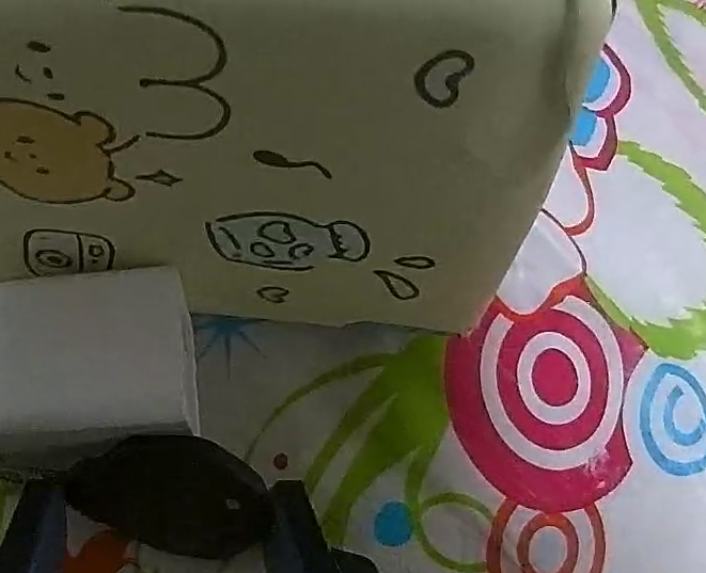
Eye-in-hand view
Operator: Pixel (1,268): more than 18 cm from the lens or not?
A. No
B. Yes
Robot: A
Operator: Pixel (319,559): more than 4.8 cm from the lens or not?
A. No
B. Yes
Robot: B
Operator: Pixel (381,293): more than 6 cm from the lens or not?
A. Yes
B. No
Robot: A
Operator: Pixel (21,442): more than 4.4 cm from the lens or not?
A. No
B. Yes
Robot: B
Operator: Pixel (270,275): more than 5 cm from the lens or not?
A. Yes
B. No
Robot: A
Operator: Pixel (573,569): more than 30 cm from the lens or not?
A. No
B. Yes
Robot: A
